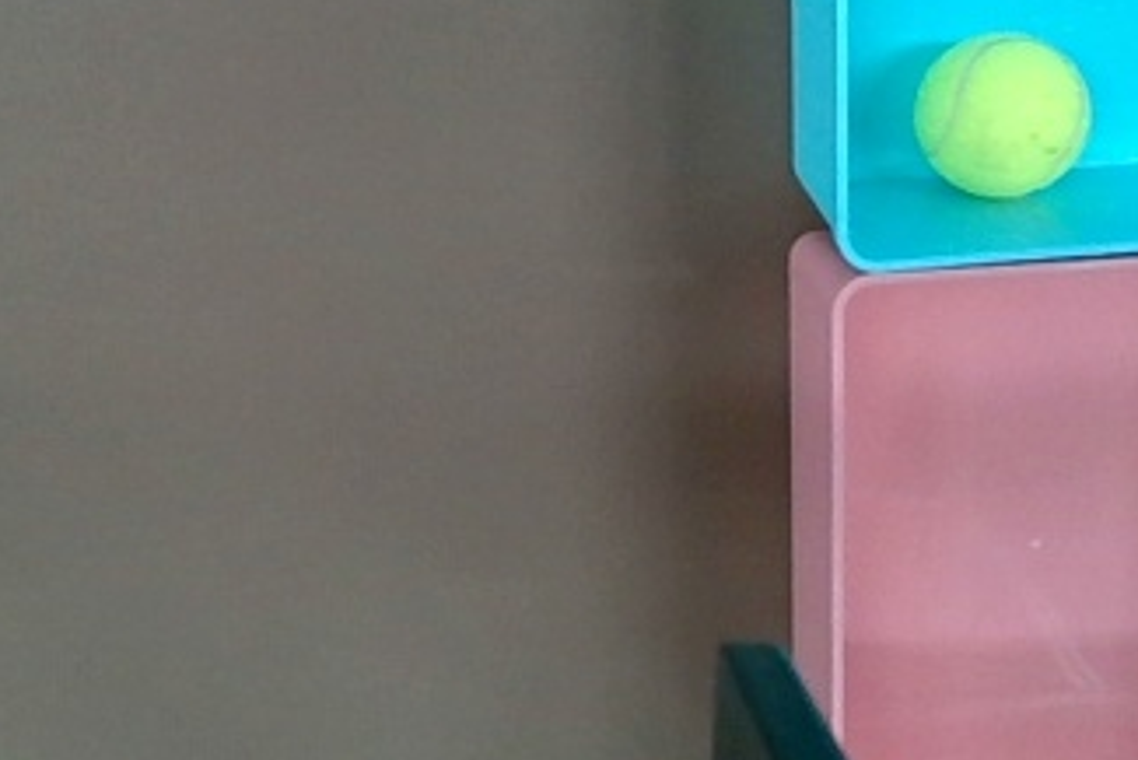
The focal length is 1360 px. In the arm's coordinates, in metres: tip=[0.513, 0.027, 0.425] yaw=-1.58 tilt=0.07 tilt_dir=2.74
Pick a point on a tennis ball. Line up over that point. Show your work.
Tennis ball: pixel (1006, 113)
Where the gripper would land: (410, 139)
Error right in the picture ≈ 0.236 m
Error up in the picture ≈ 0.015 m
Picture right, in the arm's axes = (cos(yaw), sin(yaw)) = (cos(-1.58), sin(-1.58)) = (-0.009, -1.000)
Picture up, in the arm's axes = (-sin(yaw), cos(yaw)) = (1.000, -0.009)
Move = error right × picture right + error up × picture up = 0.236 × (-0.009, -1.000) + 0.015 × (1.000, -0.009) = (0.013, -0.236) m
New position = tip + move = (0.513, 0.027) + (0.013, -0.236) = (0.526, -0.209) m
Distance to move = √(0.013² + (-0.236)²) = 0.236 m
Lined up before the move (within 0.02 m)? 0.236 ≥ 0.02, so no
